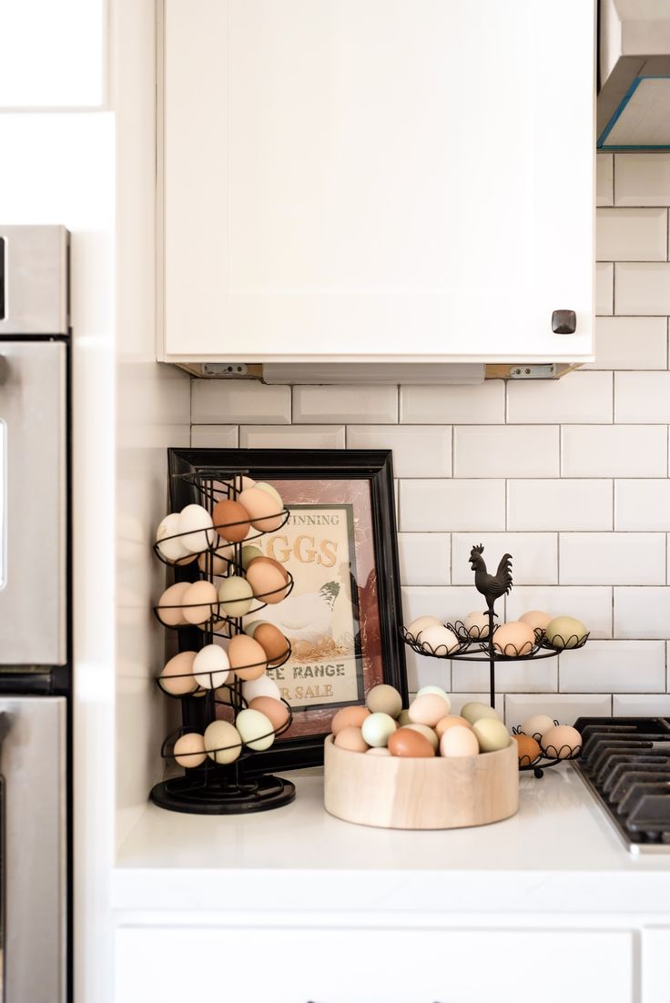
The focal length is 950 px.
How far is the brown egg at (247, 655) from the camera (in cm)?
128.8
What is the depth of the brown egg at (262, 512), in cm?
130.5
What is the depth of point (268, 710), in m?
1.319
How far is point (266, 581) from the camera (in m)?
1.302
